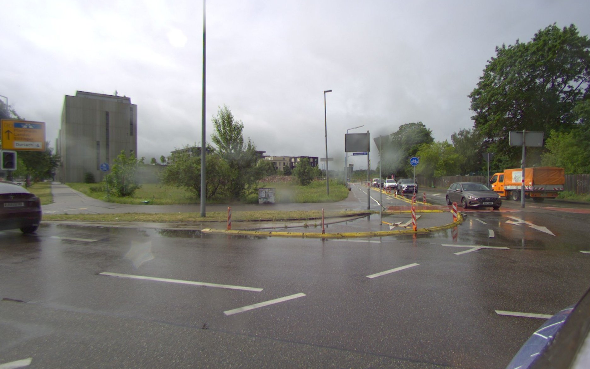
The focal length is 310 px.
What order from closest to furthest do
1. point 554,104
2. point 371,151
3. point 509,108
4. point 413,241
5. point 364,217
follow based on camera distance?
point 364,217 < point 371,151 < point 413,241 < point 554,104 < point 509,108

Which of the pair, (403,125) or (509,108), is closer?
(509,108)

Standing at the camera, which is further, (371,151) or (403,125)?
(403,125)

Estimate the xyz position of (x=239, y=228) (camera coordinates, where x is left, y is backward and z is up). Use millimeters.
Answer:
(1868, -10463, -1431)

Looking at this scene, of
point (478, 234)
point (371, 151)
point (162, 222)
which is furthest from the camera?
point (371, 151)

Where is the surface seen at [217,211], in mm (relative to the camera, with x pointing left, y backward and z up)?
(3943, -15827, -1339)

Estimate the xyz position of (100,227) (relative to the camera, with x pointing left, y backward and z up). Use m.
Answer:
(6.61, -10.56, -1.42)

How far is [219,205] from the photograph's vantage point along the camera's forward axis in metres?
19.9

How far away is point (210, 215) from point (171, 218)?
1.59 meters

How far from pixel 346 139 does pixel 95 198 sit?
70.0 feet

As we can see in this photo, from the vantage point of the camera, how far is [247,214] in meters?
14.2

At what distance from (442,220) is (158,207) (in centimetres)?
1550

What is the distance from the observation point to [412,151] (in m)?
64.9

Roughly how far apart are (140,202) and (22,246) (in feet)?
43.4

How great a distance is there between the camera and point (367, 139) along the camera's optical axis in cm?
1878

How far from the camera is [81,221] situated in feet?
39.1

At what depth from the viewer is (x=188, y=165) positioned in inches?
792

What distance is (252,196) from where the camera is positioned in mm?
25046

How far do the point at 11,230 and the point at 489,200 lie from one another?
19889 millimetres

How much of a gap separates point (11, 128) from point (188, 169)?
8897 mm

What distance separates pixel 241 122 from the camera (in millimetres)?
21076

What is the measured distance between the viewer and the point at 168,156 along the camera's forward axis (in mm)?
21097
